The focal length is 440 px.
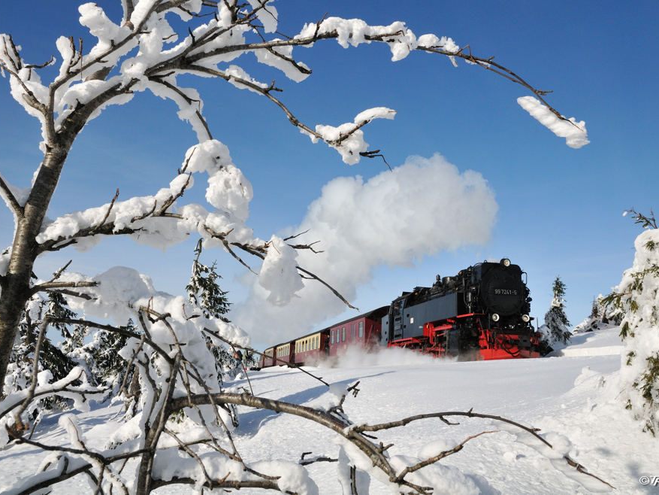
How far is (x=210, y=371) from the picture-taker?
75.8 inches

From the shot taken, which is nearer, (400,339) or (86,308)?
(86,308)

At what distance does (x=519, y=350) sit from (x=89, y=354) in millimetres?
18869

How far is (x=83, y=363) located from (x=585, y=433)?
1824cm

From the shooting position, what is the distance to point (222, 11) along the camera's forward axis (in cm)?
193

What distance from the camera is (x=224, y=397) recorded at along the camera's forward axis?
156 centimetres

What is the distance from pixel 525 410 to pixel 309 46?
7931 millimetres

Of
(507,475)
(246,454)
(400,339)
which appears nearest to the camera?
(507,475)

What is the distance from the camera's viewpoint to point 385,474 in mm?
1279

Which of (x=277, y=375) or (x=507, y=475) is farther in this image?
(x=277, y=375)

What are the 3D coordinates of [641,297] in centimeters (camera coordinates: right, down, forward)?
(482, 77, 675)

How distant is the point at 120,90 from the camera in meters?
1.96

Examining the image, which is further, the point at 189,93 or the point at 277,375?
the point at 277,375

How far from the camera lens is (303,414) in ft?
4.70

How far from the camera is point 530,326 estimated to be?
61.8ft

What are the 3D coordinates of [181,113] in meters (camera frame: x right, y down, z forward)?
(-0.74, -0.67, 2.19)

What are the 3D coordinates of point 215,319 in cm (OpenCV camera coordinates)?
(-52, 33, 197)

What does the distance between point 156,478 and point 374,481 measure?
17.9 feet

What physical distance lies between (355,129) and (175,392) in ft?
4.69

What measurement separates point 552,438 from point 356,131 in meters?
1.32

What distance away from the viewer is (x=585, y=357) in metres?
14.2

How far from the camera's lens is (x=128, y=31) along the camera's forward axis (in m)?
1.94

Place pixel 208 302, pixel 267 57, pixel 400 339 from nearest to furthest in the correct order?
pixel 267 57, pixel 208 302, pixel 400 339
